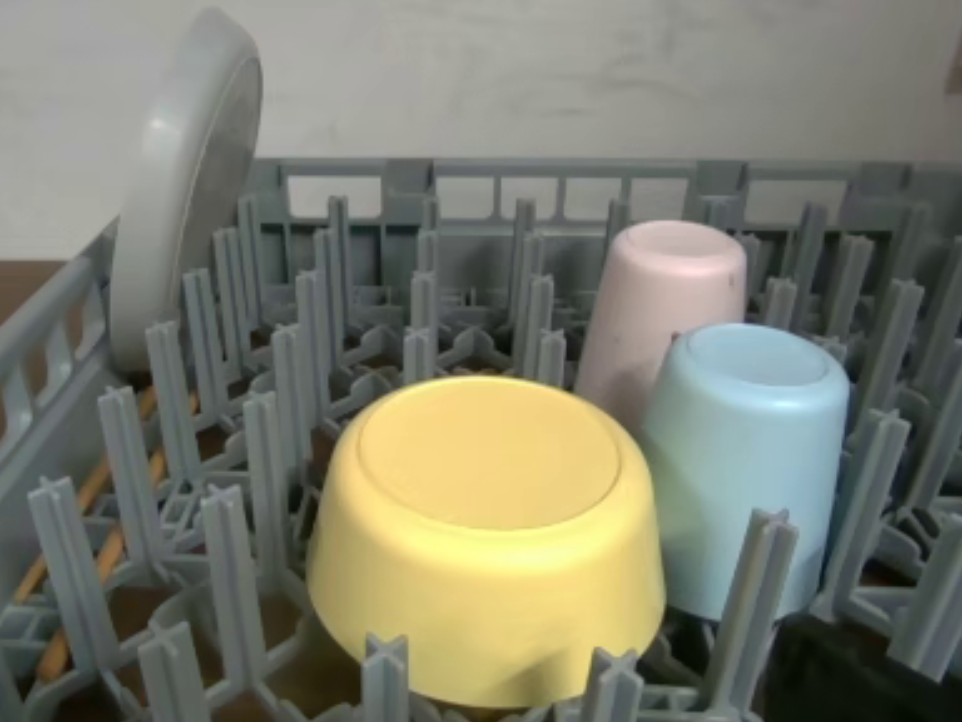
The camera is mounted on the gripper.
**How far apart are the jaw tips and the bowl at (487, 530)?**
roughly 12.8 centimetres

**Please estimate the fingertips' distance from the plate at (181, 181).**
roughly 28.0 centimetres

